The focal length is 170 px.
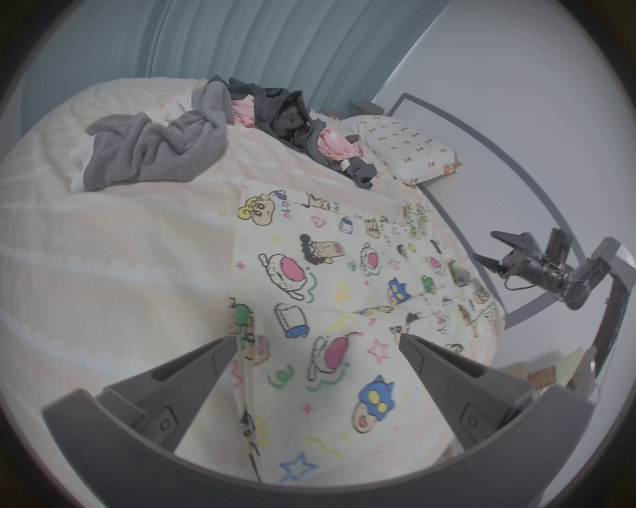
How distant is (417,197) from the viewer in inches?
26.00

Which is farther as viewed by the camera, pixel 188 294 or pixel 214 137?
pixel 214 137

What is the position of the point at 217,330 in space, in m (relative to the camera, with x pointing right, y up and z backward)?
(-0.078, -0.060, -0.116)

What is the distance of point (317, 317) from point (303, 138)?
1.252ft

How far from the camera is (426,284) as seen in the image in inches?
11.70

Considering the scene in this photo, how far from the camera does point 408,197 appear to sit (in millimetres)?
611

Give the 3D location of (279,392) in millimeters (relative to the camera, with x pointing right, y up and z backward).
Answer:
(-27, -100, -101)

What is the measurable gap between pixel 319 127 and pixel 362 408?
483mm

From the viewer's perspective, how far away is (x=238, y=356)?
0.362 ft

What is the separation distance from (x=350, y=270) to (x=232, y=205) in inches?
6.54

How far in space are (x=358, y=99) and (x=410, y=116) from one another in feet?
1.92

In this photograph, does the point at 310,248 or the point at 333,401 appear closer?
the point at 333,401

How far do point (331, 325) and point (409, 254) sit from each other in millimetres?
255

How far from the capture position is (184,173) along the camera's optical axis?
0.562 ft

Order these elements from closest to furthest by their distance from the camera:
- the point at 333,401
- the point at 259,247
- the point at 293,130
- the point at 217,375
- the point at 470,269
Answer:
the point at 217,375 → the point at 333,401 → the point at 259,247 → the point at 293,130 → the point at 470,269

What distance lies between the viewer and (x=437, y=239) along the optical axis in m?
0.42

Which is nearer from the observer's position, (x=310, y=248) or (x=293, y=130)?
(x=310, y=248)

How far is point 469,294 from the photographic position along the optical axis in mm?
311

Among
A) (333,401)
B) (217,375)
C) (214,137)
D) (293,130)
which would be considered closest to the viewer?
(217,375)

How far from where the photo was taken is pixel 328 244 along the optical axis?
22.3cm

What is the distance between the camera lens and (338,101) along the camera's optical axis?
1156 mm

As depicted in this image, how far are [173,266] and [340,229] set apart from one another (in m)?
0.21

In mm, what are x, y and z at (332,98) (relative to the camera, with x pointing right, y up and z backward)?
(130, 1296, -1122)
